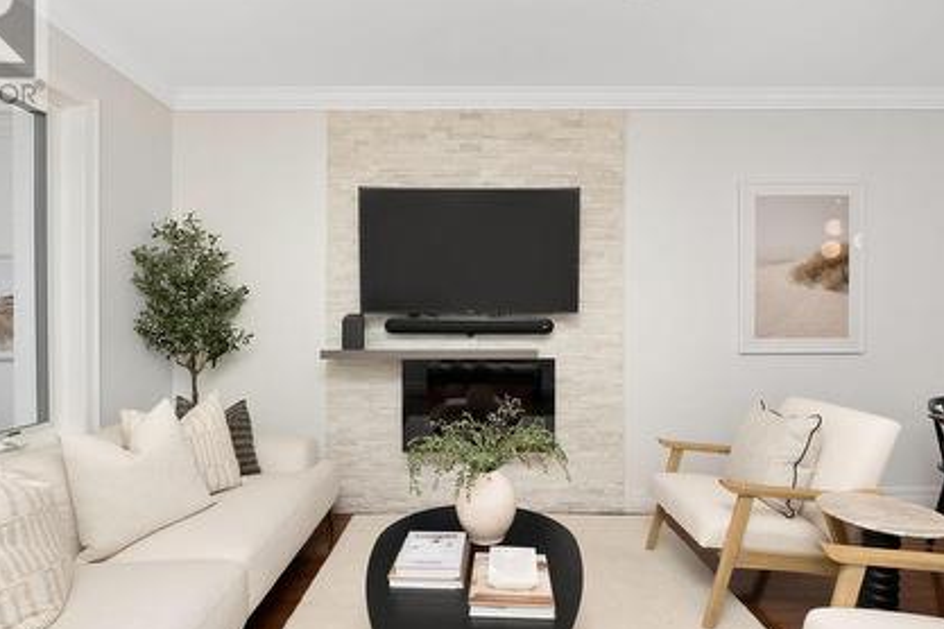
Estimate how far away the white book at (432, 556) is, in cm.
189.1
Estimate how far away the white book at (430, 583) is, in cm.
179.0
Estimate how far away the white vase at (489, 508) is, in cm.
208.8
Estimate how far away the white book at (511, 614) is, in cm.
163.4
